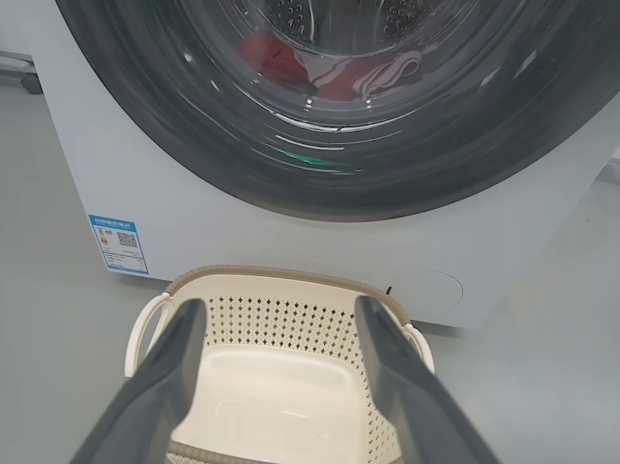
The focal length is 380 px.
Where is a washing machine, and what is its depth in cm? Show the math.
Location: (349, 123)
Opposite edges: (64, 148), (615, 148)
Apparent size = 615 - 64 = 551 px
Physical size ~ 57.5 cm
Distance = focal length * physical size / apparent size = 380 * 57.5 / 551 = 39.7 cm
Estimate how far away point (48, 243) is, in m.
0.648
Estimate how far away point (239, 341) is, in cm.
53.0
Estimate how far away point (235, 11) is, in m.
0.363
